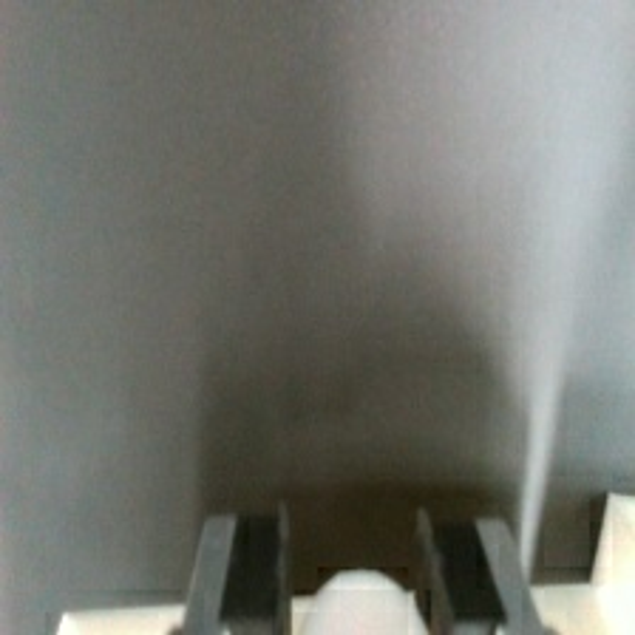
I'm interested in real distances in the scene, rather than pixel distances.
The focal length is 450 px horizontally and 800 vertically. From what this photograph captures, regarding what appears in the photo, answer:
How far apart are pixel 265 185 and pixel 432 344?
0.046 metres

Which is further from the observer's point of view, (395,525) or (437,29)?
(395,525)

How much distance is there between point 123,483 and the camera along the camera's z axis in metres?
0.116

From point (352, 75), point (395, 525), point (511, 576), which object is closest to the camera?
point (511, 576)

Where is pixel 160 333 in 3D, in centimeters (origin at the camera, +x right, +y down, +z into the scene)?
(-3.9, 0.3, 10.8)

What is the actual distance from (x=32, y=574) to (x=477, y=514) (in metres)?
0.120

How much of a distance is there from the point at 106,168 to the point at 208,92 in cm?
2.5

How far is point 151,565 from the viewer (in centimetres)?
12.1

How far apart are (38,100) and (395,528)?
10.3cm

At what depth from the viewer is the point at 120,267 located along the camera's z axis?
105 mm

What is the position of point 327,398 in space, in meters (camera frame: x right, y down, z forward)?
(0.001, 0.012, 0.113)

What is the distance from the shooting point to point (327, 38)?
9.6 cm

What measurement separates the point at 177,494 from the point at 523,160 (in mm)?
97

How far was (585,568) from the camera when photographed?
0.411 feet

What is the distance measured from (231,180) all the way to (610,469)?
0.107 meters

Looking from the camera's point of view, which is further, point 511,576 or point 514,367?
point 514,367

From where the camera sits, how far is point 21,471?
115 mm

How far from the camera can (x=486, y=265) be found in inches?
4.21

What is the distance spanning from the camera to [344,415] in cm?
11.4

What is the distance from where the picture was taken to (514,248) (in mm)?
106

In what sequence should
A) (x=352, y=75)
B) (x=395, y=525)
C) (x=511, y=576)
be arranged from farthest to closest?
(x=395, y=525), (x=352, y=75), (x=511, y=576)

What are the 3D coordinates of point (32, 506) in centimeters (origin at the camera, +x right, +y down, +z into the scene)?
(-7.5, 2.8, 11.7)
